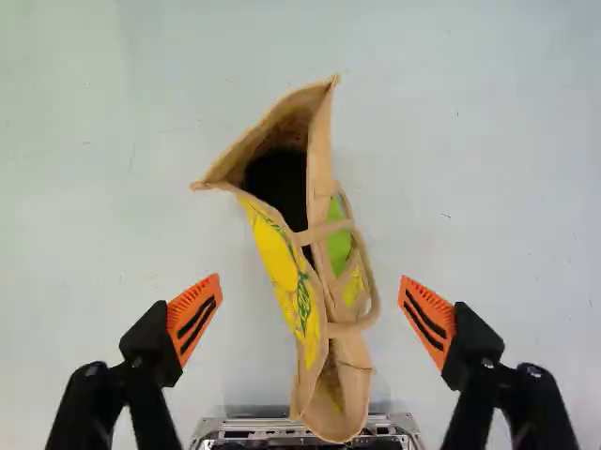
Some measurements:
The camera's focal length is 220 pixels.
The camera's distance to the spot at pixel (x=250, y=356) comes out to 625 mm.
Looking at the spot at pixel (x=75, y=433) and the spot at pixel (x=224, y=16), what sits nearer the lens is the spot at pixel (x=75, y=433).
The camera sees the spot at pixel (x=150, y=75) at a depth of 548 mm.
The estimated depth of the spot at pixel (x=224, y=202) from the camera is 582 mm.
The spot at pixel (x=529, y=316) sits 613 mm from the camera.
The Euclidean distance from the spot at pixel (x=250, y=356) to the spot at pixel (x=529, y=316) measures 789 mm.
The distance from the camera to the spot at pixel (x=461, y=293) is 607 mm.
